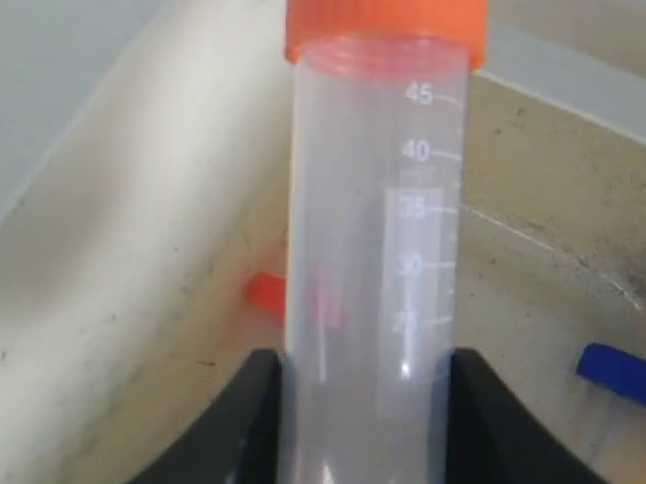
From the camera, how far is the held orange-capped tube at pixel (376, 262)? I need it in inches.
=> 3.8 inches
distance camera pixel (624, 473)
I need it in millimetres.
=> 246 millimetres
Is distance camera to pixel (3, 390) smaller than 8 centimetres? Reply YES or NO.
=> NO
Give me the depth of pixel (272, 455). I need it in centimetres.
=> 9.7 centimetres
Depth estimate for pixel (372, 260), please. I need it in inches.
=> 3.8 inches
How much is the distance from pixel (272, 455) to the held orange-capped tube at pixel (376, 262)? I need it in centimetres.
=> 3.0 centimetres
